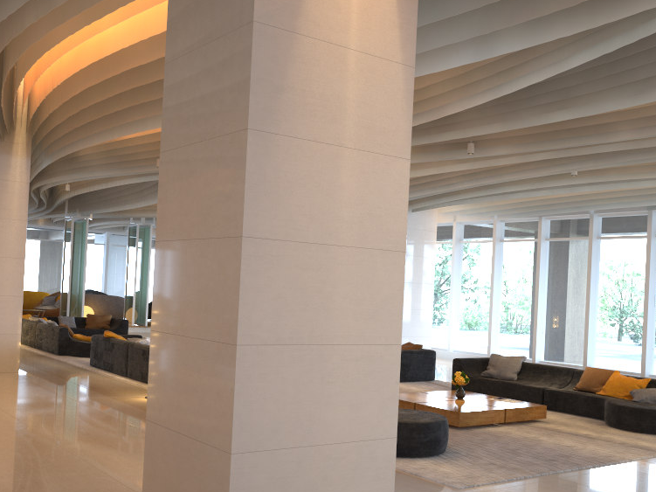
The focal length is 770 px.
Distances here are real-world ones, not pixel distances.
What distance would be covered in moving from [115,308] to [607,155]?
19.7 meters

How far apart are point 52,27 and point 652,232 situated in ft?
39.3

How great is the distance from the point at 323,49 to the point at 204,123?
0.88 meters

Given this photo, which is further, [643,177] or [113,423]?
[643,177]

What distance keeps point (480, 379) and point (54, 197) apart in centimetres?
1366

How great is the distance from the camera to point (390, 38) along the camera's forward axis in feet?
16.9

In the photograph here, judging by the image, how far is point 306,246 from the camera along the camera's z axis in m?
4.75

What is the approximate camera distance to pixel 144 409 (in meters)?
9.71

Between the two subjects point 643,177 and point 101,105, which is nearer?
point 101,105

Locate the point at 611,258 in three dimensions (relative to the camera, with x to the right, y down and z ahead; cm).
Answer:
(596, 25, 1600)

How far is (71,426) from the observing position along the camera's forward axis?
27.6 ft

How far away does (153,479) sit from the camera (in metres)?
5.28

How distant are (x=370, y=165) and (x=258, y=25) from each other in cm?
111

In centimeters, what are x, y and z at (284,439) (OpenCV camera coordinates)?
(-26, 116, 463)

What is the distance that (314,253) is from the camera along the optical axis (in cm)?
478

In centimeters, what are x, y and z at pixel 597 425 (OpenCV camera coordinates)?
(352, 233, 984)

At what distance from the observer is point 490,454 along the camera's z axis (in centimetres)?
766

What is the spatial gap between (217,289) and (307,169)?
35.9 inches

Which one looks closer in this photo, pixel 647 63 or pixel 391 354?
pixel 391 354

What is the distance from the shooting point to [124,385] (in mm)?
11843

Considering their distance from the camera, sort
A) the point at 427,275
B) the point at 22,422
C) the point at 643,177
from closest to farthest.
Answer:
the point at 22,422
the point at 643,177
the point at 427,275

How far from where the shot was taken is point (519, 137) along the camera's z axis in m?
9.83

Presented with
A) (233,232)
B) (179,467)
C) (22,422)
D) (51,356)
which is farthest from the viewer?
(51,356)
